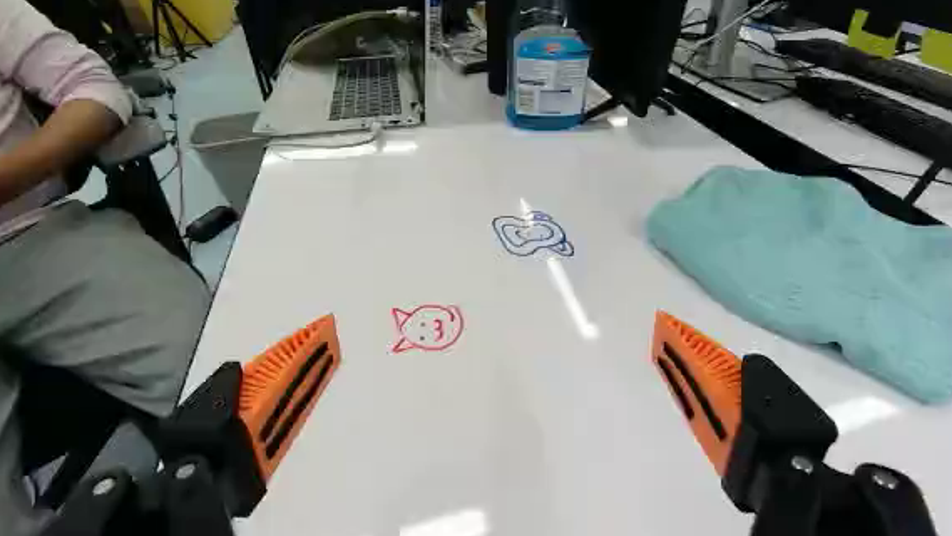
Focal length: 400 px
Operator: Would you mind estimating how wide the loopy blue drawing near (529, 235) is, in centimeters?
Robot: Best guess: 6.6 centimeters.
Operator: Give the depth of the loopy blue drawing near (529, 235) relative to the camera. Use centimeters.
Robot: Its depth is about 38.2 centimeters.
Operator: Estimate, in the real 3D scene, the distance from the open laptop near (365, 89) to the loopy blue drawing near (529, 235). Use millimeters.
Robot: I'd say 413 millimeters.
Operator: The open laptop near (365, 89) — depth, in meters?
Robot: Approximately 0.631 meters.
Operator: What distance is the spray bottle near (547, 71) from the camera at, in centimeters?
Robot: Somewhere near 50.9 centimeters.
